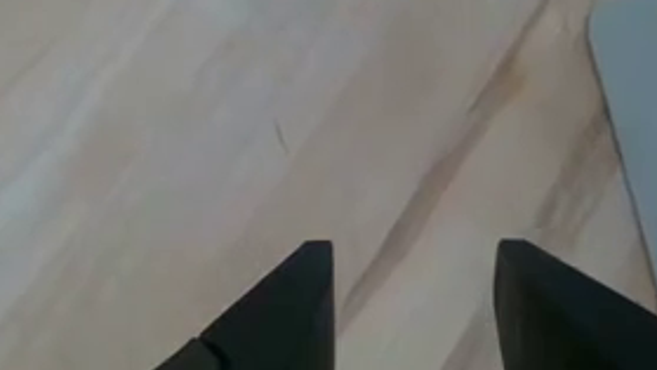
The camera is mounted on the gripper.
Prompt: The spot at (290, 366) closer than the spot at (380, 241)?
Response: Yep

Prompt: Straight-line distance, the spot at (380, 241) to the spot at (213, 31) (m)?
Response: 0.101 m

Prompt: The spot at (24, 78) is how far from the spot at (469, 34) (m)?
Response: 0.173 m

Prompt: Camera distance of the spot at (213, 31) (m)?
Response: 0.282 m

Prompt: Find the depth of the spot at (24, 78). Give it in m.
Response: 0.262 m

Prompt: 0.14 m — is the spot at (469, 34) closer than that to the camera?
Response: Nope

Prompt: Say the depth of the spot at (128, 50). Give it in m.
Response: 0.273 m

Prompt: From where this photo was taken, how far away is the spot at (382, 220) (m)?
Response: 0.295 m

